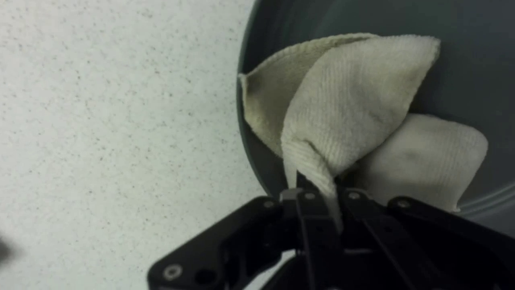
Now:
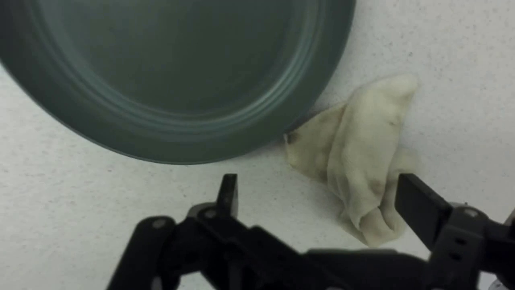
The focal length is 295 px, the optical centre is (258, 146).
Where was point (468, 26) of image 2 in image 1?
out of view
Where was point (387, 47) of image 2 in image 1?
out of view
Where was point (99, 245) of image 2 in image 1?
out of view
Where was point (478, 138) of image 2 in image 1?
out of view
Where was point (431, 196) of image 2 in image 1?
on the gripper
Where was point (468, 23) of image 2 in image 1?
out of view
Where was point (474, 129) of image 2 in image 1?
out of view
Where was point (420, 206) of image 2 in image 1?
on the gripper
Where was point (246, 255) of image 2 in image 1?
on the gripper
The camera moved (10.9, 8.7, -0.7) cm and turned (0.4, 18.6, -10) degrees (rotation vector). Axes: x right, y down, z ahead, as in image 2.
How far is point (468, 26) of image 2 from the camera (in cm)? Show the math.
In image 1: out of view, so can't triangulate
Depth by eye: about 27.3 cm
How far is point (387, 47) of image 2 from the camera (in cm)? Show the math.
In image 1: out of view, so can't triangulate
Depth by eye: about 27.0 cm
